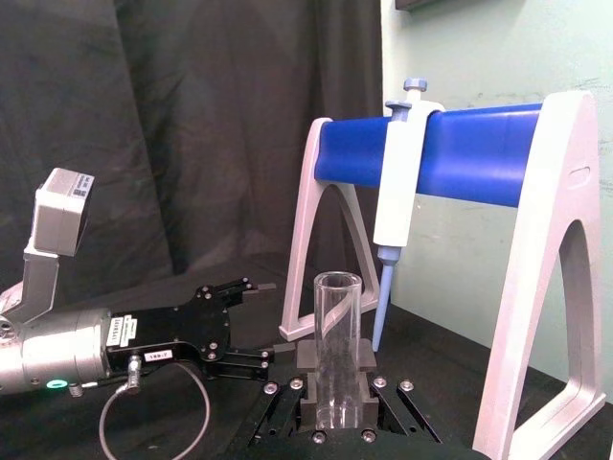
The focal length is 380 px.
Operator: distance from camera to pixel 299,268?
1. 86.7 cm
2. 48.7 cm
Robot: 2
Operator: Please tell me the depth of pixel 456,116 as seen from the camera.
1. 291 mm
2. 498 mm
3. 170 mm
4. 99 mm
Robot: 1
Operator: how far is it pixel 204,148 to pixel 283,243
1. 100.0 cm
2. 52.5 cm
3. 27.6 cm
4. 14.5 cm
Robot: 3
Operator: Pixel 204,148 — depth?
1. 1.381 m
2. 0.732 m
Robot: 2
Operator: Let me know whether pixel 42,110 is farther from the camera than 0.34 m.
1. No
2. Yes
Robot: 2
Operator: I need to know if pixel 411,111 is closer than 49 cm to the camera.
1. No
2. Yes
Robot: 2
